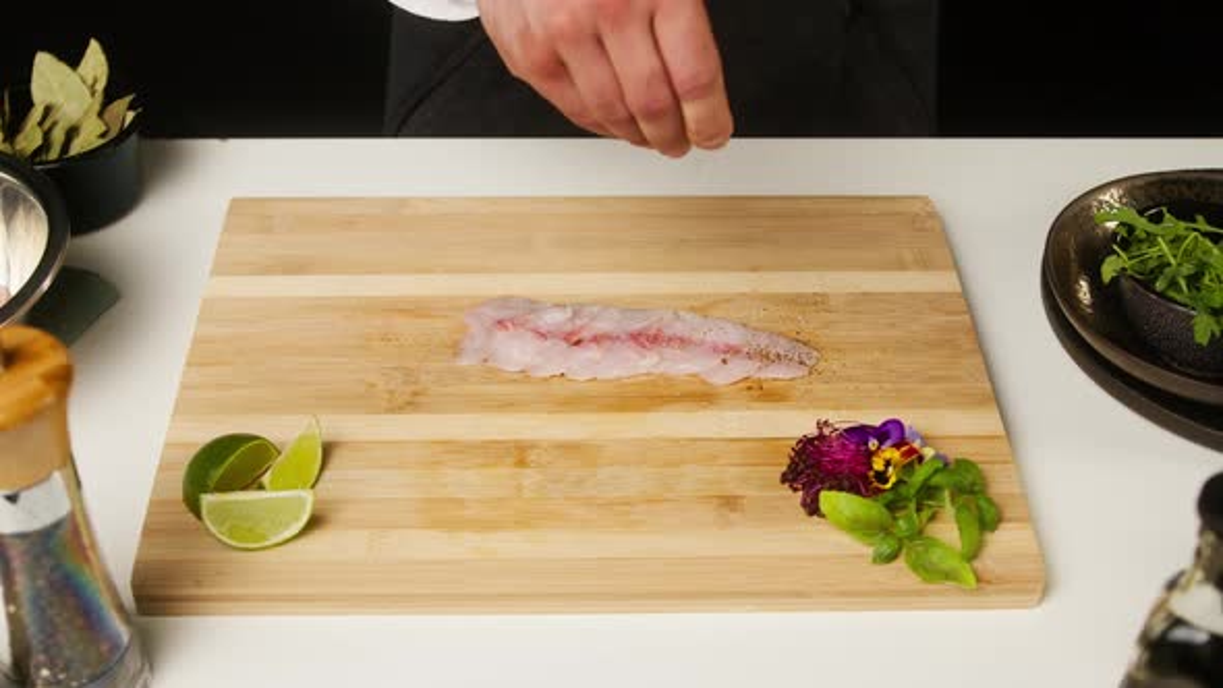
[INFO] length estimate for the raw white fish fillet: 172 mm
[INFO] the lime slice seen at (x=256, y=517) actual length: 49 mm
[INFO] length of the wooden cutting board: 396 mm
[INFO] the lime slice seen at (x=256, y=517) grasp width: 26 mm
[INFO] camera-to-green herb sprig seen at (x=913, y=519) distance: 1012 mm
